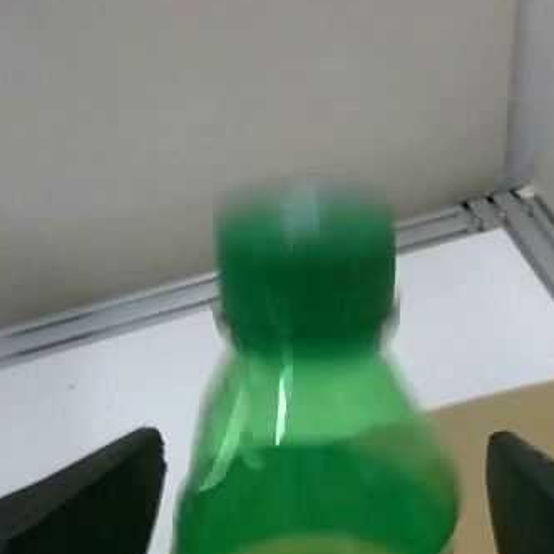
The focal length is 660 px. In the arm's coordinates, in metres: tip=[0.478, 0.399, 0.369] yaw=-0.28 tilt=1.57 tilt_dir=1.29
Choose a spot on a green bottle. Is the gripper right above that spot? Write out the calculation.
Green bottle: pixel (320, 506)
Spot straight below the gripper: (322, 444)
Gap right in the image ~ 0.002 m
Gap up in the image ~ -0.021 m
Image right, in the arm's axes = (cos(yaw), sin(yaw)) = (cos(-0.28), sin(-0.28)) = (0.961, -0.276)
Image up, in the arm's axes = (-sin(yaw), cos(yaw)) = (0.276, 0.961)
Move = gap right * image right + gap up * image up = 0.002 * (0.961, -0.276) + (-0.021) * (0.276, 0.961) = (-0.004, -0.021) m
Goal = tip + move = (0.478, 0.399) + (-0.004, -0.021) = (0.474, 0.378) m
Distance to move = sqrt((-0.004)**2 + (-0.021)**2) = 0.021 m
Lined up (within 0.02 m)? 0.021 >= 0.02, so no
